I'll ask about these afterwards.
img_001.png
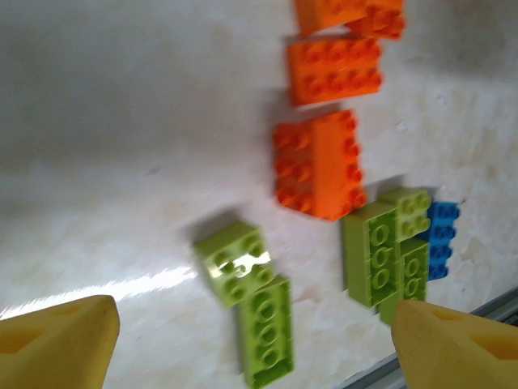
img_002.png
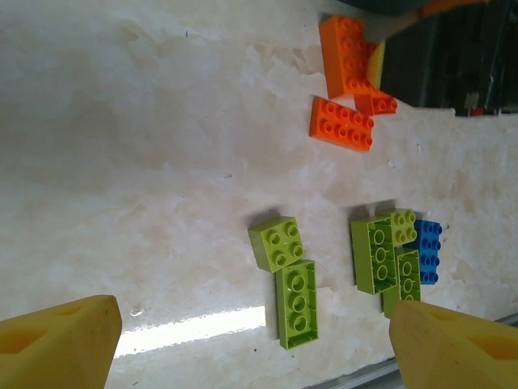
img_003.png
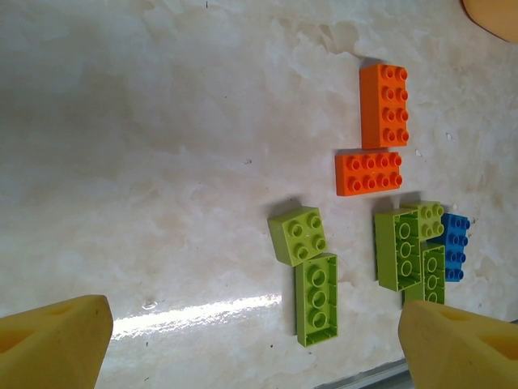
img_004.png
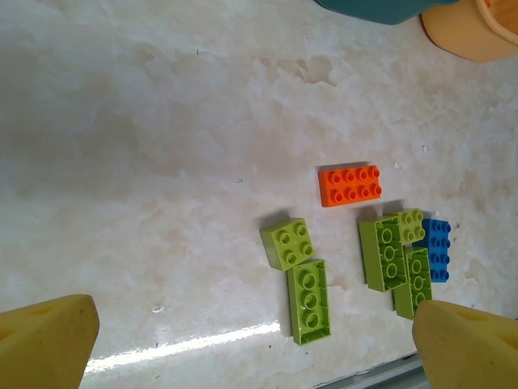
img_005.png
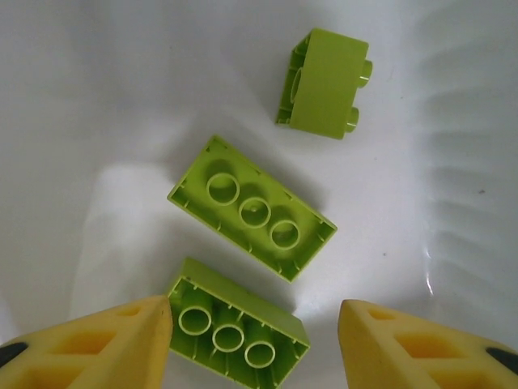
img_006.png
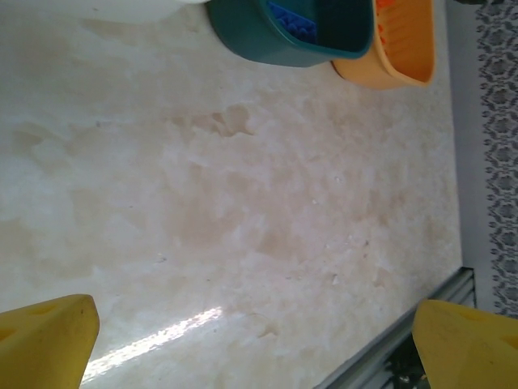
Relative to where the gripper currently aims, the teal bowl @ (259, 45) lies 0.1 in to the right and 2.7 in up.
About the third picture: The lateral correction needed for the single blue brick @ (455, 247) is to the right.
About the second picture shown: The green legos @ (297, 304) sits 9.9 in from the camera.
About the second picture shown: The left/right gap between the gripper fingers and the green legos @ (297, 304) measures 1.3 in to the right.
